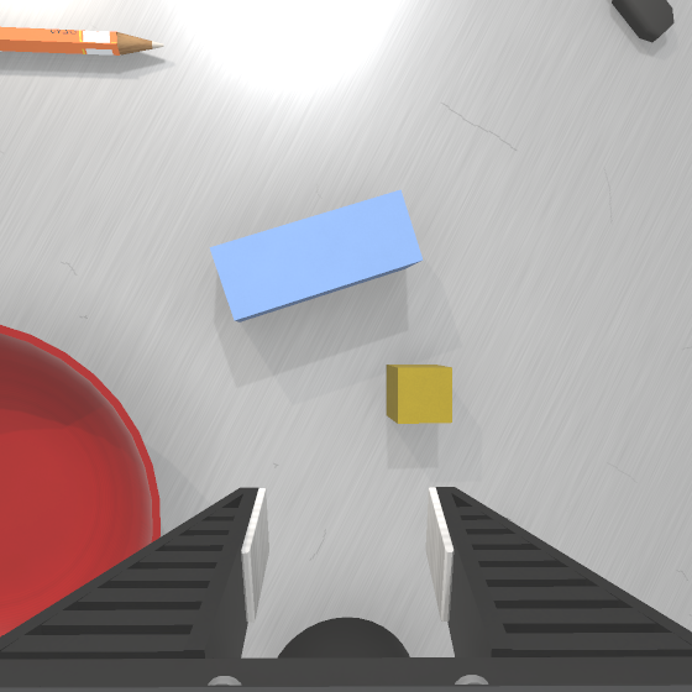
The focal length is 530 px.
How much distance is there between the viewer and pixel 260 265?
214 mm

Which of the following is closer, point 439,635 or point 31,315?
point 31,315

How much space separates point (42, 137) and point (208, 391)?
0.432 ft

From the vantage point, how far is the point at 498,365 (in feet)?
0.85

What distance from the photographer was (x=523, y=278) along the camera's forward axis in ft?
0.85

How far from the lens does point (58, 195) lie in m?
0.23

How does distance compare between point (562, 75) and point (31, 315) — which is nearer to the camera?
point (31, 315)

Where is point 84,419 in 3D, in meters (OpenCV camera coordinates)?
(-0.111, 0.031, 0.225)

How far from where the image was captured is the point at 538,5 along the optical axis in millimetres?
258

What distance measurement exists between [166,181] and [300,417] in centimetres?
12.3

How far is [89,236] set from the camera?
234 millimetres

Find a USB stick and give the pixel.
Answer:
(646, 16)

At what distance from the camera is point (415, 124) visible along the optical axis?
252 millimetres

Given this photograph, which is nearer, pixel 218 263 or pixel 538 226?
pixel 218 263

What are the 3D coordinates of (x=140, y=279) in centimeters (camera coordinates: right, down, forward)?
(-9.2, -3.0, 23.7)

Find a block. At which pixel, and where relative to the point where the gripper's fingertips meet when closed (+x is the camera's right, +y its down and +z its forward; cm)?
(419, 393), offset (3.2, -2.1, 10.2)

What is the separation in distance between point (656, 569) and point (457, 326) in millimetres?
164

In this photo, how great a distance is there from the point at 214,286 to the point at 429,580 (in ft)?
0.57

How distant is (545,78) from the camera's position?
259 millimetres
